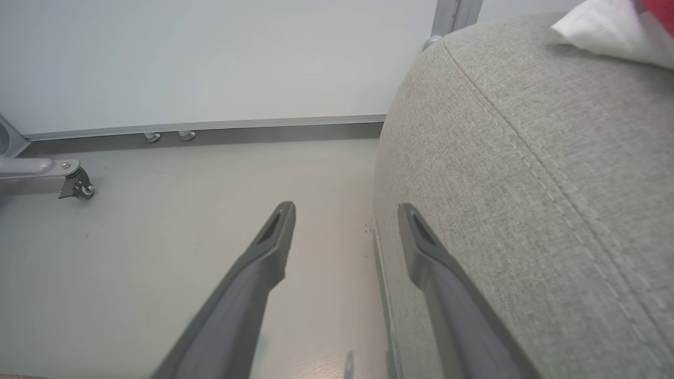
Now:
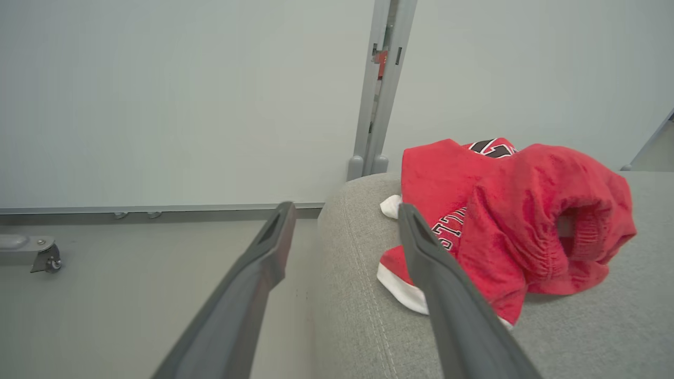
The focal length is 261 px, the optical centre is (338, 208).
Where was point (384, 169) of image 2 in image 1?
hidden
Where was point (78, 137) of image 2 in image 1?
[81, 32]
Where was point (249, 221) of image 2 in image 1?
[291, 143]
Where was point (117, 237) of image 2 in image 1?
[149, 162]
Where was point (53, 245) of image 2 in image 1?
[80, 169]
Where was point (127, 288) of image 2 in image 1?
[159, 215]
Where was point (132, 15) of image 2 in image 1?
out of view
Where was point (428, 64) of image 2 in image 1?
out of view
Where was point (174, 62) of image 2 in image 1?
out of view
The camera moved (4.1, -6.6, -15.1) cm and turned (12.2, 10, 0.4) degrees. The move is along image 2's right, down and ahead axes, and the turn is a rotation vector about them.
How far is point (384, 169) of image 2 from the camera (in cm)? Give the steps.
In image 1: hidden, so can't triangulate
Depth by eye ≈ 73.3 cm
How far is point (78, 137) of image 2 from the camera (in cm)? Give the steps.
In image 1: (81, 32)
Lens distortion: too large to triangulate
Depth by eye ≈ 56.8 cm
